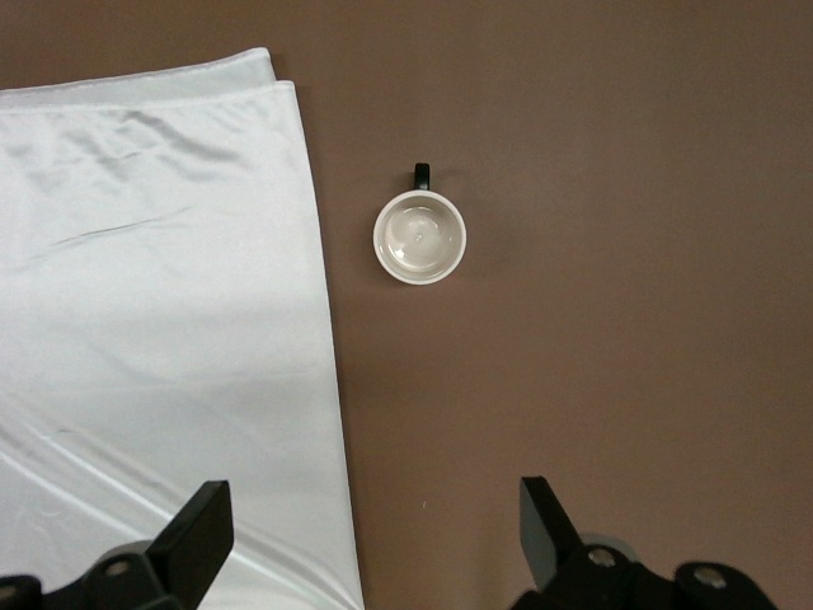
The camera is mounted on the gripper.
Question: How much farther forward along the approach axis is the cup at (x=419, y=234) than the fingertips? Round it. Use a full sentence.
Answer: The cup at (x=419, y=234) lies ahead of the gripper tips, along the gripper axis, by 43 cm.

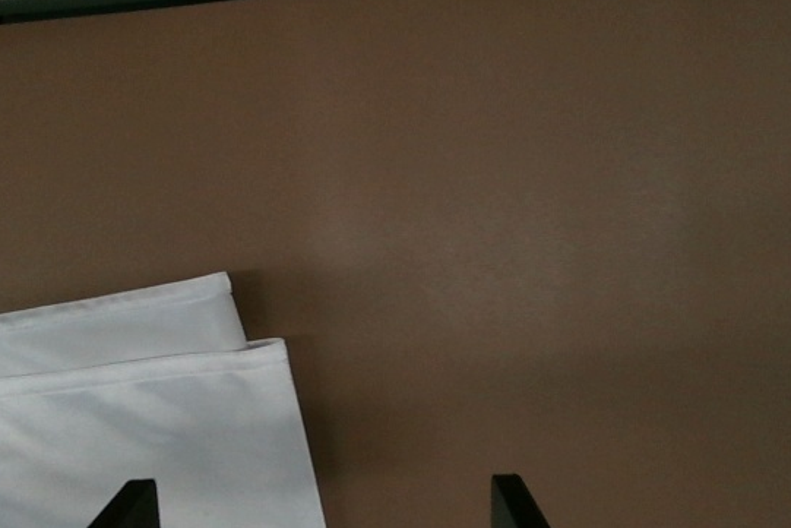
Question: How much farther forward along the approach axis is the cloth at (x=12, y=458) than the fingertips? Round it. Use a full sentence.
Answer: The cloth at (x=12, y=458) lies ahead of the gripper tips, along the gripper axis, by 13 cm.

